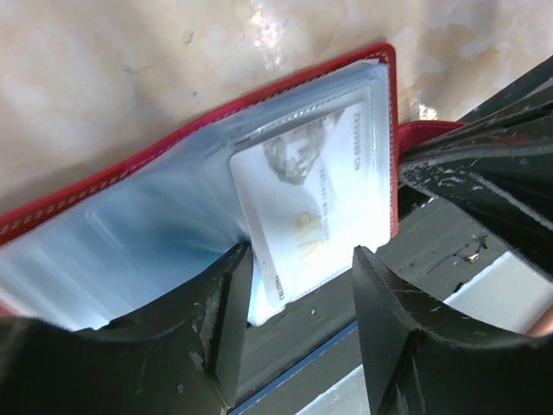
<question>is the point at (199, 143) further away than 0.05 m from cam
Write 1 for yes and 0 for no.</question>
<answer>1</answer>
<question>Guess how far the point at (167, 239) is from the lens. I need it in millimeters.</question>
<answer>Roughly 129 mm.</answer>
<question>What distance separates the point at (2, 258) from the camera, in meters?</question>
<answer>Roughly 0.111 m.</answer>
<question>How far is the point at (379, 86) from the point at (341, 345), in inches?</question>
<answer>Roughly 6.8 in.</answer>
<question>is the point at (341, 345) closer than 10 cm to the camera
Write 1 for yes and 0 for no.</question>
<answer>0</answer>
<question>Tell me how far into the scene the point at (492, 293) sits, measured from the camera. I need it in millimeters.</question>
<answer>Roughly 321 mm.</answer>
